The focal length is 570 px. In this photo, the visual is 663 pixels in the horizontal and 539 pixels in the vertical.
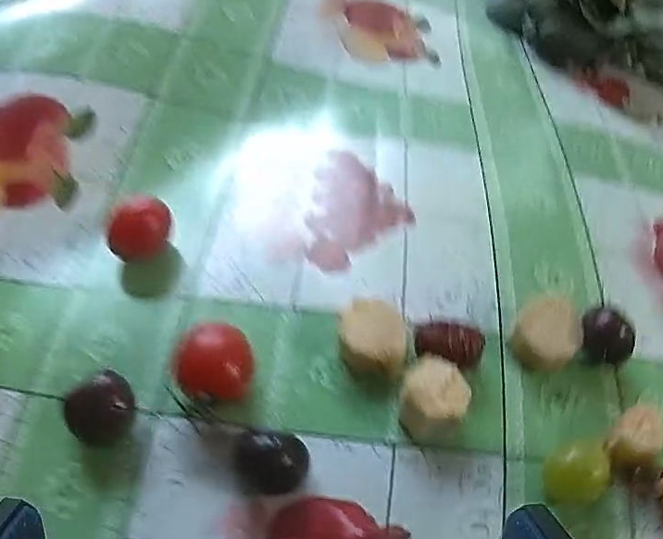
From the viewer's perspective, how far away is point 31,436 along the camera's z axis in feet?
0.664

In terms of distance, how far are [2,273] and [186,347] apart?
12.2cm

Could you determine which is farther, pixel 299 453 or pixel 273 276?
pixel 273 276

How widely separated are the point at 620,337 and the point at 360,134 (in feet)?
0.622

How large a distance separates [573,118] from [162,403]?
1.128 ft

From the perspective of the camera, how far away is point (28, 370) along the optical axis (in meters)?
0.222

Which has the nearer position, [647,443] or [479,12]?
[647,443]

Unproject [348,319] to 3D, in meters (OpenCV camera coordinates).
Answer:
(0.007, 0.020, 0.232)

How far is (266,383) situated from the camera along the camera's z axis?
22.7 cm

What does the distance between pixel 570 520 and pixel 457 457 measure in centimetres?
5.5

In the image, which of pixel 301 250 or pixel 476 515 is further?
pixel 301 250

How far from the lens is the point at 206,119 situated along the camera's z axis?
1.085ft

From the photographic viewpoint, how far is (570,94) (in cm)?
41.1

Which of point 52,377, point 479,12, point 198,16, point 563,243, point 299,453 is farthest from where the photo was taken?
point 479,12

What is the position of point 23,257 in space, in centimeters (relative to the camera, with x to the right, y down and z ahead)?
(-15.4, -1.0, 26.0)

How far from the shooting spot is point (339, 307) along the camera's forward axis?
254 mm

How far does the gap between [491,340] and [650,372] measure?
8.8 cm

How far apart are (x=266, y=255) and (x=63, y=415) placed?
119mm

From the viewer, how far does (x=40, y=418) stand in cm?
20.8

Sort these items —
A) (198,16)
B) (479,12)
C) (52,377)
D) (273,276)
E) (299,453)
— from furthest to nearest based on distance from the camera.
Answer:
(479,12) → (198,16) → (273,276) → (52,377) → (299,453)

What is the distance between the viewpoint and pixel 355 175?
31.4 cm

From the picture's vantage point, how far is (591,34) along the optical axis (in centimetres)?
41.2

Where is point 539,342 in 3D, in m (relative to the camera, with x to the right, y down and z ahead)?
(0.090, 0.029, 0.234)
